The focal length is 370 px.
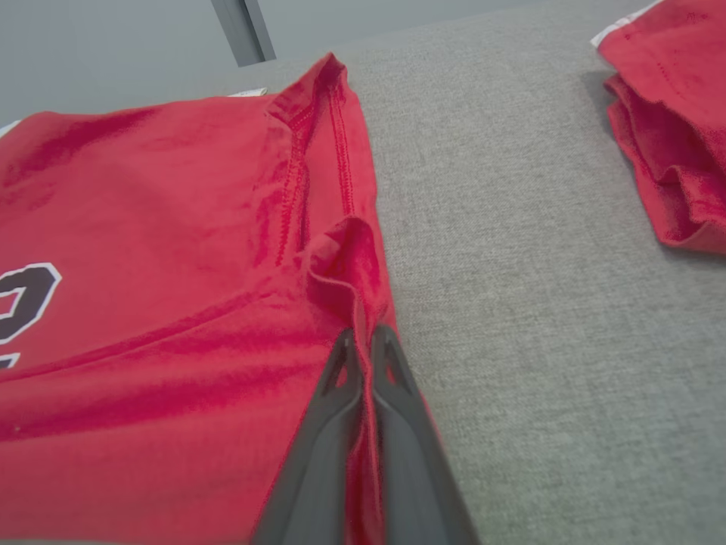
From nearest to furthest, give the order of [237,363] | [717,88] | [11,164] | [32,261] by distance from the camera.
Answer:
[237,363] < [717,88] < [32,261] < [11,164]

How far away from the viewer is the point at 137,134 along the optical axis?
22.1 cm

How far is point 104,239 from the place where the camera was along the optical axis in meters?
0.17

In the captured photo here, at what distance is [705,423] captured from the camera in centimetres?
9.4

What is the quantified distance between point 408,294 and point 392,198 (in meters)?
0.05

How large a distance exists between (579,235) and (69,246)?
216 mm

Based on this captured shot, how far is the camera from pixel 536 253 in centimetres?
13.4

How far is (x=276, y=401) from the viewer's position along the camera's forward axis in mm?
109

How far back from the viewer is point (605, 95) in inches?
7.53

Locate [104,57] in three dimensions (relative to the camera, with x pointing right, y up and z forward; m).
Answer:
(-0.415, 0.345, 0.603)

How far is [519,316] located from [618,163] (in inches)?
3.53

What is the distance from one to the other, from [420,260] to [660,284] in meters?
0.08

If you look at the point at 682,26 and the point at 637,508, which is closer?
the point at 637,508

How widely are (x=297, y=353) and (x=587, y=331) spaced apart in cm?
9.1

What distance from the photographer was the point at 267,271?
0.14 metres

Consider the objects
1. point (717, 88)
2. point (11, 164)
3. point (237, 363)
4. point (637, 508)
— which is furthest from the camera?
point (11, 164)

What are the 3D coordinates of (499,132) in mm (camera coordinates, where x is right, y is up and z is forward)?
(64, 66, 182)

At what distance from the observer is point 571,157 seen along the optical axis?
0.537 ft

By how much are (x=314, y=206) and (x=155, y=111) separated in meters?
0.14

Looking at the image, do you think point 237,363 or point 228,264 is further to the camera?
point 228,264

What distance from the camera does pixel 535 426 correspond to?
0.10 metres

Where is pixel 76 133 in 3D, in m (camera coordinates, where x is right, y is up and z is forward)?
(-0.173, 0.084, 0.224)

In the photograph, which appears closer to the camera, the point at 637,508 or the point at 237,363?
the point at 637,508
